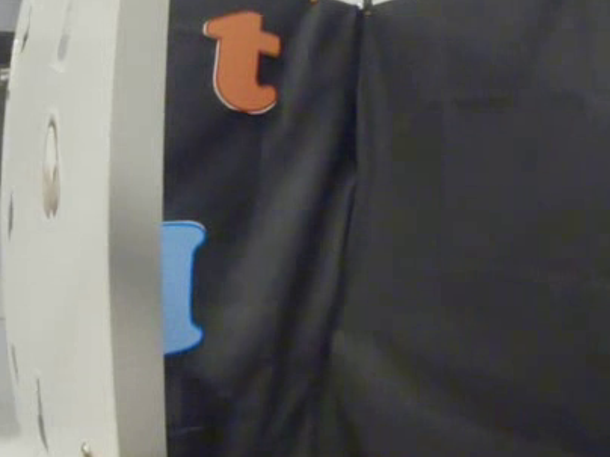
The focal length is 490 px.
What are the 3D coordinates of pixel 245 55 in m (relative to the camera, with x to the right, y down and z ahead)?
(-0.109, -0.410, 0.950)

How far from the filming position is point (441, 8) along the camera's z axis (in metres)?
0.889

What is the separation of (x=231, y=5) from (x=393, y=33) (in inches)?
13.63

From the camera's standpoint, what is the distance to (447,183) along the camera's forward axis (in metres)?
0.866

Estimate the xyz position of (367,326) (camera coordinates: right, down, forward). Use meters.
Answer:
(0.130, 0.224, 0.980)

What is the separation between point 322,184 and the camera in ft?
3.347

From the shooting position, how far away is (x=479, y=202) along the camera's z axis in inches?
32.04

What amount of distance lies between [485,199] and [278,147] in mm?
427

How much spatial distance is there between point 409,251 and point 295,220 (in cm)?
23.8

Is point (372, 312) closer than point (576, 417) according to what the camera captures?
No

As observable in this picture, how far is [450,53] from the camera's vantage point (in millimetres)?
870

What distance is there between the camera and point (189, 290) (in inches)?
36.58

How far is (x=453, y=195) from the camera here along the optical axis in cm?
85.5

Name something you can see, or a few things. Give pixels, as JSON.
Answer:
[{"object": "white cabinet door", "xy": [103, 225]}]

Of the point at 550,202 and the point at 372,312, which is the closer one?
the point at 550,202

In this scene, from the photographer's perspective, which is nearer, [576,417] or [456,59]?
[576,417]

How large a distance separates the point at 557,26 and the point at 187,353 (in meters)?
0.994

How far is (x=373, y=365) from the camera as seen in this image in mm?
940
